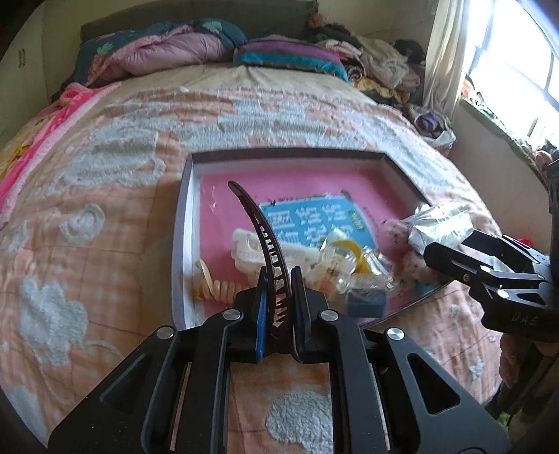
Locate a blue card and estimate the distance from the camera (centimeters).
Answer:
(307, 219), 23.5 centimeters

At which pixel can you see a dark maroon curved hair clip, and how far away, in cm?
(256, 223), 12.3 cm

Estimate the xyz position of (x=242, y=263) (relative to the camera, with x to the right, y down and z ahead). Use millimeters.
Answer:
(-28, 33, 167)

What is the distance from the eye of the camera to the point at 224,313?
7.8 cm

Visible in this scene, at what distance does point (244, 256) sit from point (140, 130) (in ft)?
1.169

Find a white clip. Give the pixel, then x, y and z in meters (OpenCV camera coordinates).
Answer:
[244, 244], at (-0.028, 0.018, 0.174)

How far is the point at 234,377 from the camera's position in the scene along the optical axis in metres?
0.128

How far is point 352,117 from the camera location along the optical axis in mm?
515

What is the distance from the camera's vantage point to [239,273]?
187 mm

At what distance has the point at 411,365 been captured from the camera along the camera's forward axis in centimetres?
5.1

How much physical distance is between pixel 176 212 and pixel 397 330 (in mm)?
184

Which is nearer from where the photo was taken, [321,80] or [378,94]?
[321,80]

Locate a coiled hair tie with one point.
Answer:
[219,287]

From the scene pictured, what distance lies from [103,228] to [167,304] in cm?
12.9

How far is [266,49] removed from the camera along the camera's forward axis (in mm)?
807

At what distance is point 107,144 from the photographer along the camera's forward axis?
0.297 meters

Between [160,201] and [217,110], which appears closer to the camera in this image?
[160,201]

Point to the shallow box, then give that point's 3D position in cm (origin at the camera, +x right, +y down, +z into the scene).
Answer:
(183,223), at (-8.8, 0.1, 18.7)

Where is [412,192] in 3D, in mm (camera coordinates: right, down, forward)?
(195, -44, 269)

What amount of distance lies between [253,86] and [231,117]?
0.312 meters

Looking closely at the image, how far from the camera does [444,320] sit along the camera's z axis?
17.4 centimetres

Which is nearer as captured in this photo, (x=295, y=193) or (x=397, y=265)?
(x=397, y=265)
